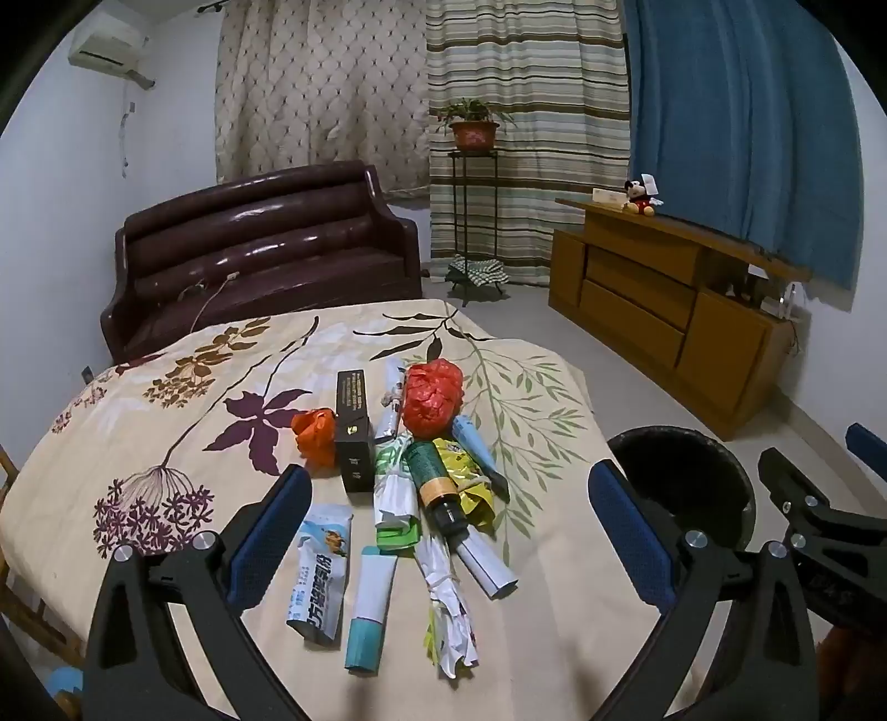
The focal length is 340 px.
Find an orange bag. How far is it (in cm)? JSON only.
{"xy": [315, 438], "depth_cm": 24.0}
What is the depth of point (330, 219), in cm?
202.8
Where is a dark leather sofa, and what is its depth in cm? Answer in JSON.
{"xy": [266, 250], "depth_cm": 176.4}
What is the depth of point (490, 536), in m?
0.21
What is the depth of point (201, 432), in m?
0.28
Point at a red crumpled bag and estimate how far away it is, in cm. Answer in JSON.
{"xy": [433, 400], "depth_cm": 27.4}
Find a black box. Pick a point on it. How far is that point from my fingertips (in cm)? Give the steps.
Where the fingertips would meet: pixel (448, 461), depth: about 13.1 cm
Black box: pixel (353, 438), depth: about 21.4 cm
Forward = object depth - fingertip depth = 21.4 - 13.1 = 8.3 cm
Right of the fingertips: about -6.2 cm
Down from the fingertips: about 0.8 cm
Straight-line distance = sqrt(forward^2 + right^2 + down^2) = sqrt(8.3^2 + (-6.2)^2 + 0.8^2) = 10.4 cm
